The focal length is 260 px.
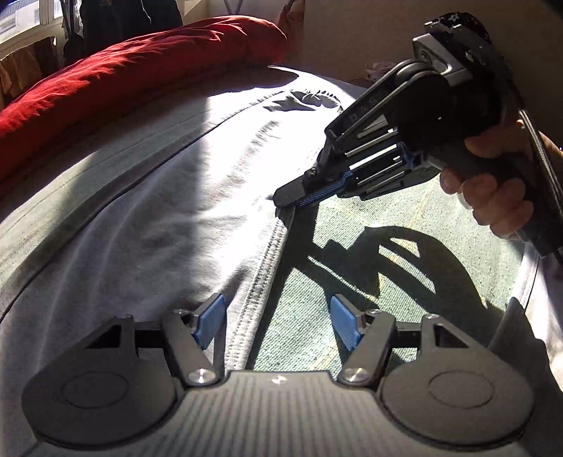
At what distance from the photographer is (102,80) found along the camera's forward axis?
13.51 inches

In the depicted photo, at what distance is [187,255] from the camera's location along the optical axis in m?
0.182

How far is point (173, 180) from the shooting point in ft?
0.812

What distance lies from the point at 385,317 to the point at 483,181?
10.1 cm

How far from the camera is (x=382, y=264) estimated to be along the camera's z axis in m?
0.183

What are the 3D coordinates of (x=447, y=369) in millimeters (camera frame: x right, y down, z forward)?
(45, 36, 53)

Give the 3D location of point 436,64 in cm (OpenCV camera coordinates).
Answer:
(10.5, -11.5, 12.3)

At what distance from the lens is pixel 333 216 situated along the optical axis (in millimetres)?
217

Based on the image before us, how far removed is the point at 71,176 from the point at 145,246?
21.0cm

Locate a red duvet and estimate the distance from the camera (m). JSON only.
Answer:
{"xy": [134, 74], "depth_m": 0.391}

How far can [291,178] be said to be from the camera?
0.813 ft

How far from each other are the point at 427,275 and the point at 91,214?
30.1cm

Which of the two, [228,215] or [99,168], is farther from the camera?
[99,168]

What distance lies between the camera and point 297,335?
5.71 inches

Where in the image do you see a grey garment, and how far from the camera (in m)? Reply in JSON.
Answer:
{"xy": [169, 218], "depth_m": 0.209}

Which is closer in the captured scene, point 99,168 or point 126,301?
point 126,301

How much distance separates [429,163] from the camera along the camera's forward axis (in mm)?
148

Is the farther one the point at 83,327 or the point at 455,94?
the point at 83,327

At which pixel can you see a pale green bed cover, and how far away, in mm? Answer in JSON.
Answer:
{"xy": [405, 260], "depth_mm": 186}

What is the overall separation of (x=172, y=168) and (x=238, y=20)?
2.207ft
